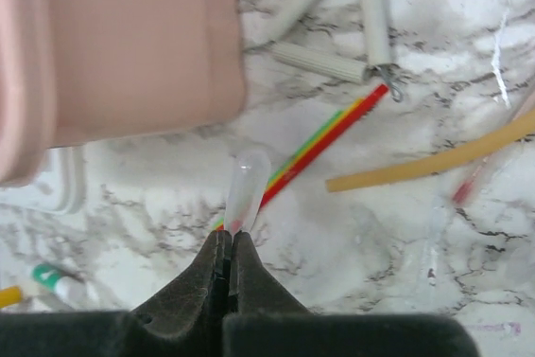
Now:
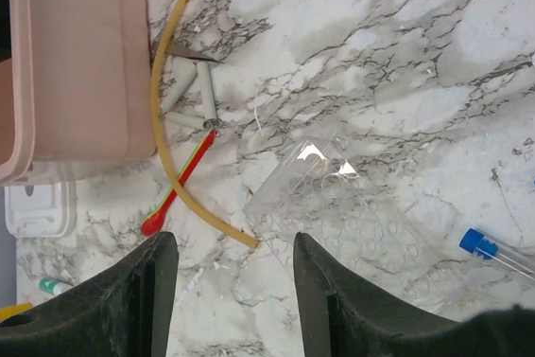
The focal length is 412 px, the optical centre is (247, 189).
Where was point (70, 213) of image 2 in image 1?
[75, 183]
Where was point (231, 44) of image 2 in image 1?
out of view
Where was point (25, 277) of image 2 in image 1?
[7, 253]
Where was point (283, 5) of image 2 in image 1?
out of view
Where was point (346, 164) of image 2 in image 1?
out of view
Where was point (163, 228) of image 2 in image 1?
[252, 237]
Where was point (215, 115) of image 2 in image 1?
[388, 56]
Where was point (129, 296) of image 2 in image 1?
on the gripper
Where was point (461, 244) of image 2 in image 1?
out of view
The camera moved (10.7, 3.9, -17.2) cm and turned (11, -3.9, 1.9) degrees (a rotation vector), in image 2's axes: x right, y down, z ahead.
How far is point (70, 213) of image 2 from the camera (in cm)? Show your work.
Match in image 1: (75, 183)
Lens distortion: small
Corrected for the turn = (75, 183) rotated by (-11, 3.9, -1.9) degrees = (106, 267)
Shift in y = 267 - 213 = 54 px
Pixels from centre = 267 - 189 = 78 px
Depth = (focal length * move down - pixels from centre * move ahead) / shift = (412 * 3.9 - 78 * (-17.2)) / 54 = (1606.8 - (-1341.6)) / 54 = 2948.4 / 54 = 54.6 cm
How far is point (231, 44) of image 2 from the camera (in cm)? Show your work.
Match in image 1: out of view, so can't triangulate
Estimated depth: about 36.0 cm
